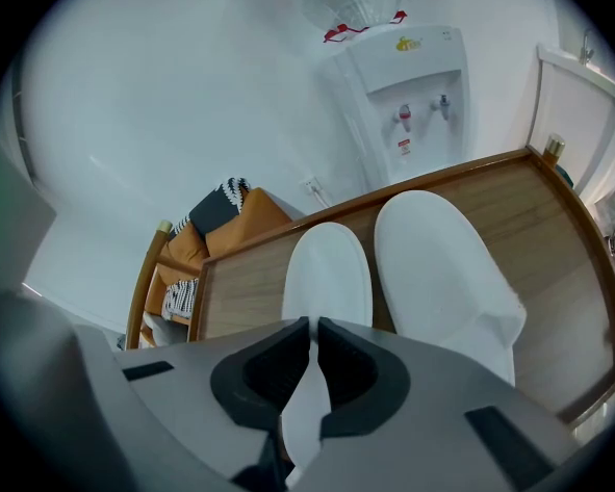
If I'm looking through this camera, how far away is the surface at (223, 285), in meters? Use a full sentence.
The surface at (223, 285) is at a depth of 0.281 m.

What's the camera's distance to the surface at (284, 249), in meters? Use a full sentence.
The estimated depth of the surface at (284, 249) from the camera is 0.230 m.

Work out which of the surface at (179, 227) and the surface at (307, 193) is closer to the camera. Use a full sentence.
In the depth comparison of the surface at (179, 227) and the surface at (307, 193), the closer one is the surface at (307, 193).

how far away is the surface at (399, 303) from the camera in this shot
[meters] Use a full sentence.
From the lens, the surface at (399, 303) is about 0.124 m away.

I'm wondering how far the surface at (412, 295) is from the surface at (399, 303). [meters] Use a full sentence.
The actual distance between the surface at (399, 303) and the surface at (412, 295) is close to 0.014 m.

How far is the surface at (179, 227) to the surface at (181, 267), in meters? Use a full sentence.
The direct distance between the surface at (179, 227) and the surface at (181, 267) works out to 0.991 m.

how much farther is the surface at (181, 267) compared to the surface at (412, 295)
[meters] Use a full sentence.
How much farther the surface at (181, 267) is than the surface at (412, 295) from the camera: 0.182 m.

